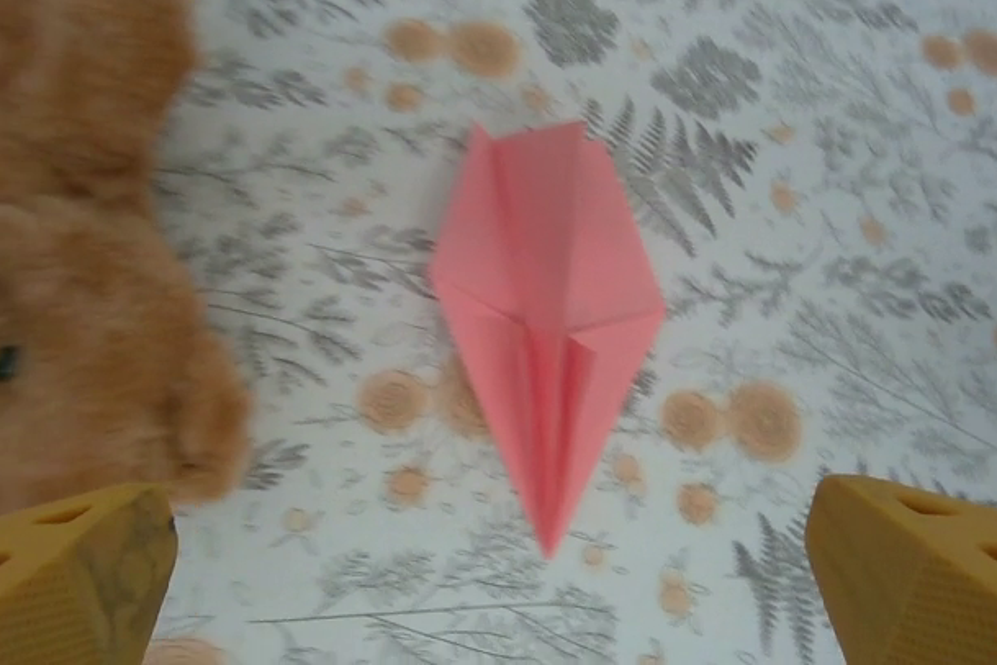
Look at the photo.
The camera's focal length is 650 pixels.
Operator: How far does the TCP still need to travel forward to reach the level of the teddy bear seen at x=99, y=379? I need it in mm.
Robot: 100mm
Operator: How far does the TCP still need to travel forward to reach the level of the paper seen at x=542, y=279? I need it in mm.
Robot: 207mm
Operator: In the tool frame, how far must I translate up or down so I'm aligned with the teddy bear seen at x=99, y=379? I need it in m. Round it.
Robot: Down 0.05m
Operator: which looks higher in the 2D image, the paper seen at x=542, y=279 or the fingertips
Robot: The paper seen at x=542, y=279
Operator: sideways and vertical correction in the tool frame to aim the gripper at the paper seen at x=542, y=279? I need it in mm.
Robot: Right 27mm and down 63mm
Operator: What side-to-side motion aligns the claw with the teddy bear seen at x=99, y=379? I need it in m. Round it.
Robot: Left 0.12m
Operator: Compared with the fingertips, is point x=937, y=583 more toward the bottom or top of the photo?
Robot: Bottom
